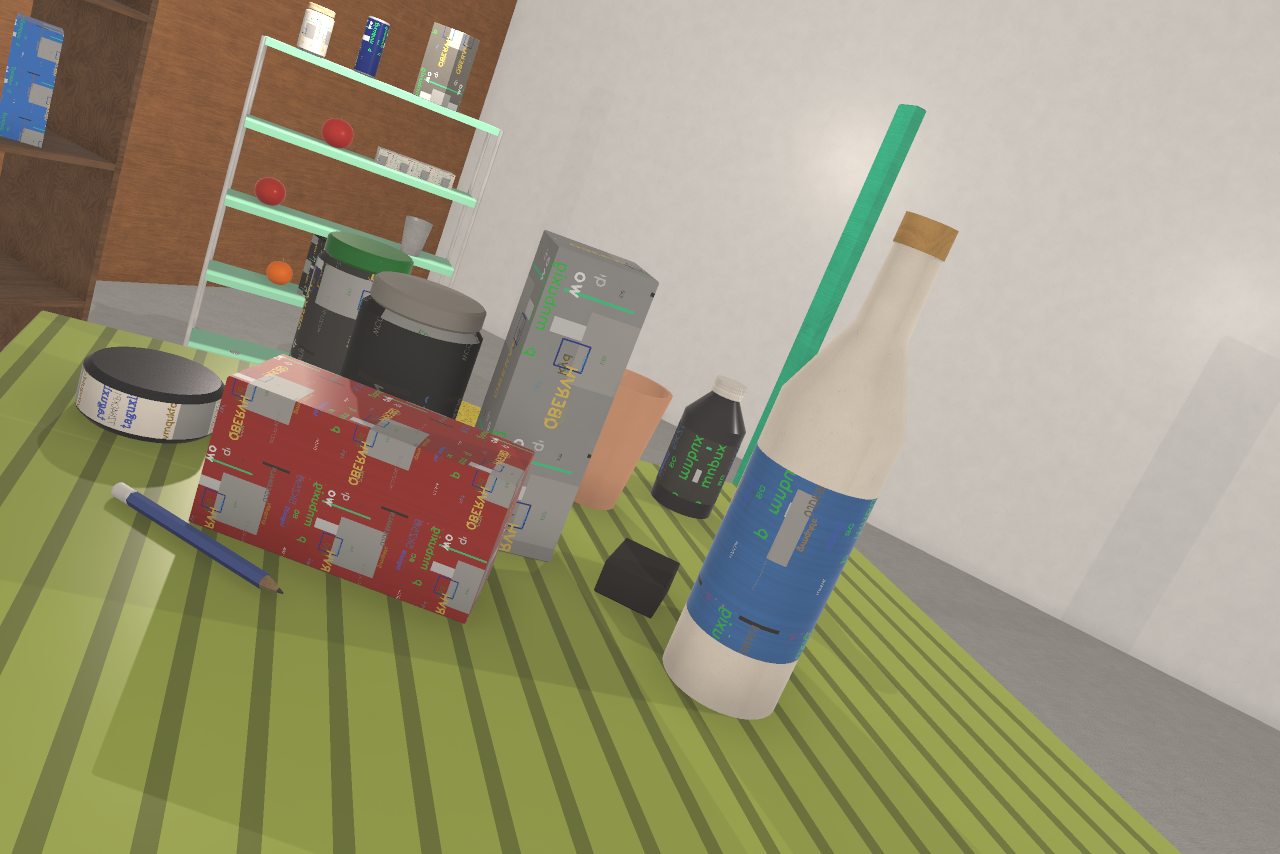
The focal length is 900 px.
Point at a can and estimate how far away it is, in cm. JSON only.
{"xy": [149, 395], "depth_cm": 56.1}
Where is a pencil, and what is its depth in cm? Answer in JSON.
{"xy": [195, 537], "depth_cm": 48.1}
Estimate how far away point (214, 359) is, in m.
0.748
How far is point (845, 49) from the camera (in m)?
3.728
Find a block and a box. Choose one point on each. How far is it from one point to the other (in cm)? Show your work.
Block: pixel (637, 577), depth ~ 60.4 cm
Box: pixel (359, 484), depth ~ 49.5 cm
Offset across the image ~ 16.7 cm
Depth offset = 60.4 - 49.5 = 10.9 cm
Total distance = sqrt(offset across the image**2 + depth offset**2) = sqrt(16.7**2 + 10.9**2) = 19.9 cm
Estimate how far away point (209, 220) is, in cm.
334.8
